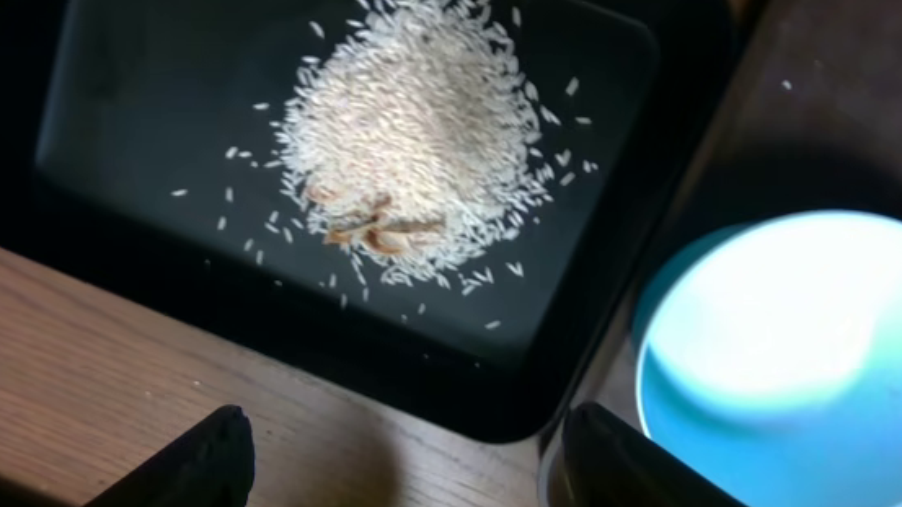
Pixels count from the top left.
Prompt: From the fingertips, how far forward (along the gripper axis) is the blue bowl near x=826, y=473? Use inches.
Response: ~3.2 in

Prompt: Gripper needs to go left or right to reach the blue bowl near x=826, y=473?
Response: right

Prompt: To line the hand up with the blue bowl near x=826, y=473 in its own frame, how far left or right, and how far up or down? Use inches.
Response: right: 6.8 in; down: 4.1 in

